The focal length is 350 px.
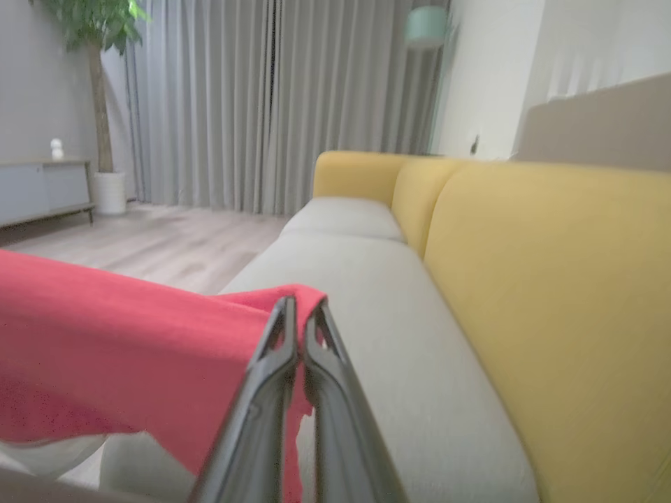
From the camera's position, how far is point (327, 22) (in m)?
3.105

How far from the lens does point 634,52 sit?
1241 millimetres

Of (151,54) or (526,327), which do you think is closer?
(526,327)

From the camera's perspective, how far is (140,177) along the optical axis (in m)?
3.491

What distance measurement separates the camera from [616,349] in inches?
14.88

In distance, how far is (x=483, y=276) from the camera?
766mm

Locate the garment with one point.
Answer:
(24, 327)

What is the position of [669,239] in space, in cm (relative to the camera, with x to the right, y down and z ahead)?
(33.0, -1.2, 36.5)

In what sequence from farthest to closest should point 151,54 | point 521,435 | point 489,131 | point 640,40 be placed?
point 151,54 → point 489,131 → point 640,40 → point 521,435

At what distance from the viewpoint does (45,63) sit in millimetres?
2362

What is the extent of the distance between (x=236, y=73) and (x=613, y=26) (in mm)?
2824

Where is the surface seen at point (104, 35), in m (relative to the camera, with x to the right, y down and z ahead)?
(-1.760, -1.659, 2.523)

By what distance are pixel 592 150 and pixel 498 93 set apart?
2.734 ft

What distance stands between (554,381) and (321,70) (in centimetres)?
329.3

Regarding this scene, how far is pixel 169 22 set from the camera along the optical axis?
10.326 ft

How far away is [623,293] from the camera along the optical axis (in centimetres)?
38.8

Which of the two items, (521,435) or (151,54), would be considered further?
(151,54)

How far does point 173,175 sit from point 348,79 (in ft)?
6.385
